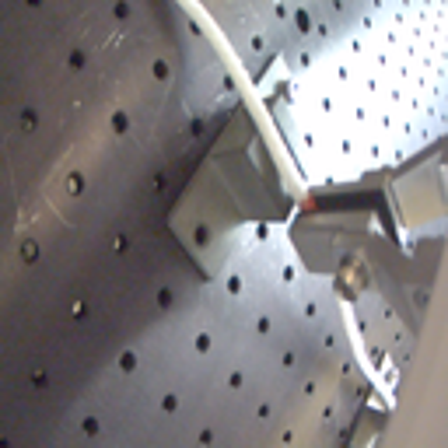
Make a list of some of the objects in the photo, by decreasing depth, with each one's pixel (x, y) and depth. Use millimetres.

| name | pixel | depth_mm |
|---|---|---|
| gray metal bracket | [236, 183] | 153 |
| white cable | [295, 187] | 135 |

